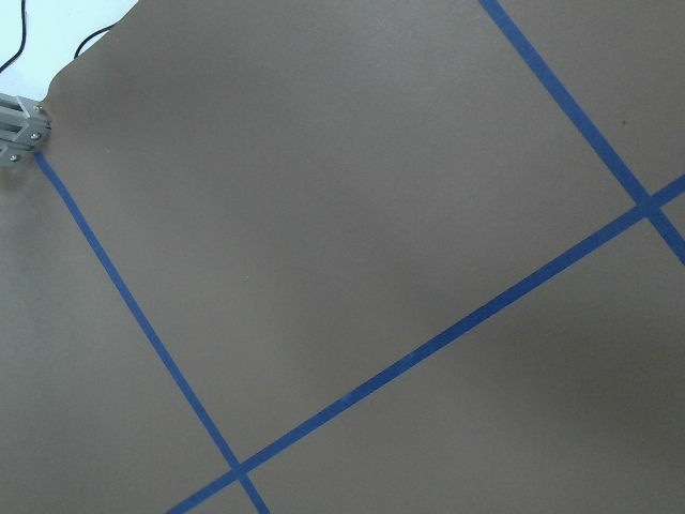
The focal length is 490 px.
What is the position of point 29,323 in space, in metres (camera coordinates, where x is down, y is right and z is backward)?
(0.070, -0.318, -0.500)

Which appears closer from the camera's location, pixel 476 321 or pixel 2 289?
pixel 476 321

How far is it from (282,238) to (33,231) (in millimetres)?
268

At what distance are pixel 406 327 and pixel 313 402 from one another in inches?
4.09

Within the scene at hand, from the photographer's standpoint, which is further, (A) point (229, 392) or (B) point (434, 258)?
(A) point (229, 392)

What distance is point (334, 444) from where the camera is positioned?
0.41 metres

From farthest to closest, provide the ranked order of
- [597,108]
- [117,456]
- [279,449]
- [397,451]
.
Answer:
[117,456] > [279,449] > [397,451] > [597,108]

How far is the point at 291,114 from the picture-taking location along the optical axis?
0.41 metres

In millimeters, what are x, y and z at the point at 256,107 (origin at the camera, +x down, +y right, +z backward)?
(-126, -74, -421)

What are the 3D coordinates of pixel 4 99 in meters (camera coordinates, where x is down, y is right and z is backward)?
(-0.140, -0.303, -0.440)

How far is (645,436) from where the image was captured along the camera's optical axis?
34.8 cm

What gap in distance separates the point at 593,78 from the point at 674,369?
212 millimetres

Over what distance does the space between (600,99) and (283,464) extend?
38.2 cm

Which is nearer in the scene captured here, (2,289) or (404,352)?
(404,352)

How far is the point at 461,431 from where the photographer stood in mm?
384

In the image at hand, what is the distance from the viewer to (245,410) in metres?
0.44

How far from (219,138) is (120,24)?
15.0 centimetres

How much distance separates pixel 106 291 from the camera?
472mm

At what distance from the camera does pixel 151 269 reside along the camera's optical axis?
457 millimetres

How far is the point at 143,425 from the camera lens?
1.531 ft

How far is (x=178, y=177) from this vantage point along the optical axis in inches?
17.52

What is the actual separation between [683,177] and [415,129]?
0.616ft

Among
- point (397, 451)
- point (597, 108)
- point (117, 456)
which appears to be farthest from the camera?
point (117, 456)
